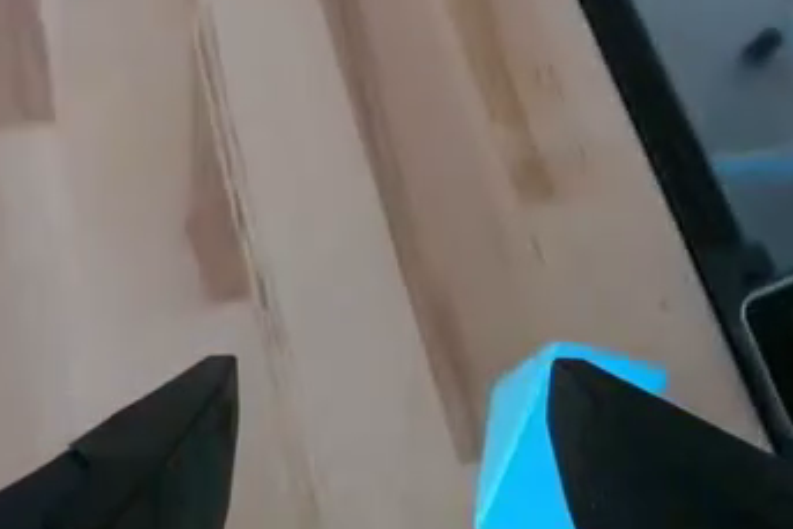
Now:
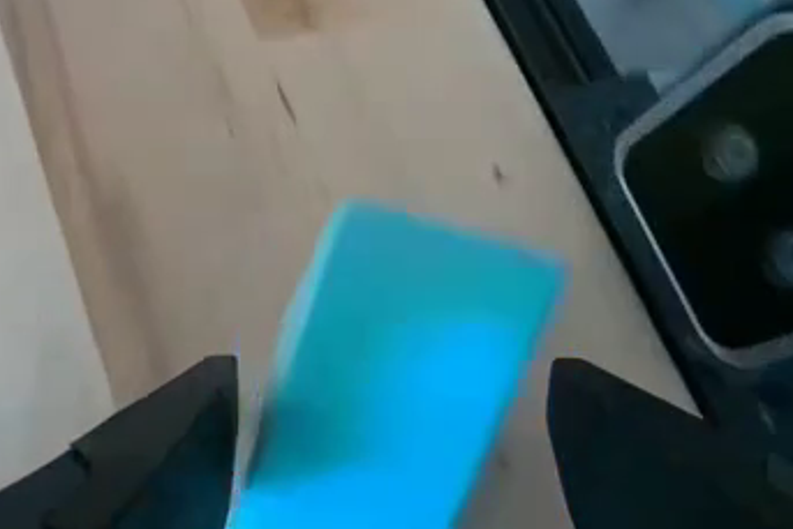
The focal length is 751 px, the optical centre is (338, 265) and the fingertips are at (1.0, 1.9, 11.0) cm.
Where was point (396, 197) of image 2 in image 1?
[599, 319]
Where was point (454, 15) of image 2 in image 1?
[640, 196]
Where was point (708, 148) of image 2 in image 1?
out of view
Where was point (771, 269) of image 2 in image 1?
out of view
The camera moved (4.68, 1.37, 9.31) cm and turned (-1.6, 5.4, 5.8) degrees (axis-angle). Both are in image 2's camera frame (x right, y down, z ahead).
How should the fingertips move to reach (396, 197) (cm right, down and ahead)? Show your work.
Match in image 1: (599, 319)
Lens distortion: small
Corrected for the turn = (599, 319) rotated by (1.6, -5.4, -5.8) degrees = (525, 274)
Disparity in x = 525 - 396 = 129 px
Pixels from centre = 525 - 338 = 187 px
Depth = (focal length × move right - pixels from centre × move ahead) / disparity = (751 × 4.68 - 187 × 9.31) / 129 = (3514.68 - 1740.97) / 129 = 1773.71 / 129 = 13.7 cm
Right of the camera = (x - centre x) × depth / focal length = (396 - 338) × 13.7 / 751 = 1.1 cm
Down from the camera = (y - centre y) × depth / focal length = (197 - 265) × 13.7 / 751 = -1.2 cm
From the fingertips = (right, down, depth) - fingertips = (1.1, -1.2, 13.7) - (1.0, 1.9, 11.0) = (0.1, -3.1, 2.7) cm
If I closed now, would that point be between the fingertips? no
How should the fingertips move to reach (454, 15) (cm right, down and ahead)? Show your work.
Match in image 1: (640, 196)
Lens distortion: small
Corrected for the turn = (640, 196) rotated by (1.6, -5.4, -5.8) degrees = (552, 152)
Disparity in y = 152 - 15 = 137 px
Pixels from centre = 152 - 265 = -113 px
Depth = (focal length × move down - pixels from centre × move ahead) / disparity = (751 × 1.37 - (-113) × 9.31) / 137 = (1028.87 - (-1052.03)) / 137 = 2080.9 / 137 = 15.2 cm
Right of the camera = (x - centre x) × depth / focal length = (454 - 338) × 15.2 / 751 = 2.3 cm
Down from the camera = (y - centre y) × depth / focal length = (15 - 265) × 15.2 / 751 = -5.1 cm
From the fingertips = (right, down, depth) - fingertips = (2.3, -5.1, 15.2) - (1.0, 1.9, 11.0) = (1.3, -7.0, 4.2) cm
If I closed now, would that point be between the fingertips? no
